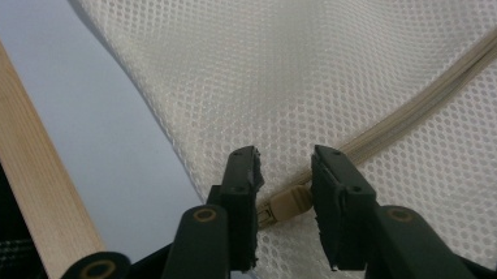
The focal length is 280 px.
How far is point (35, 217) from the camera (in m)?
0.142
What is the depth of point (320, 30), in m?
0.155
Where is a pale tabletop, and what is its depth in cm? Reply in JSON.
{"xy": [89, 134], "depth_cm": 14.1}
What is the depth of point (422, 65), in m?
0.145
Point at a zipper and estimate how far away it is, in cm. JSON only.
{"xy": [435, 106], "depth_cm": 13.4}
